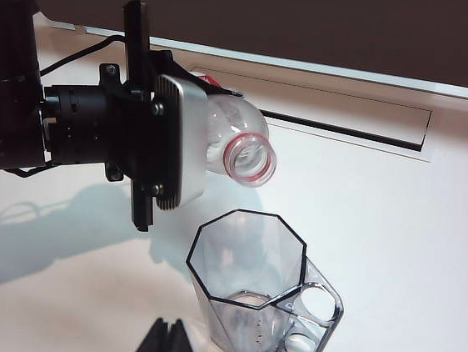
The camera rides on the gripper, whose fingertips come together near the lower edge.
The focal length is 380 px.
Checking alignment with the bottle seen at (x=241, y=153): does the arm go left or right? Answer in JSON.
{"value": "right"}
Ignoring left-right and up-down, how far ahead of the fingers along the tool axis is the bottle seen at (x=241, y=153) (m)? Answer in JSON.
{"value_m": 0.150}
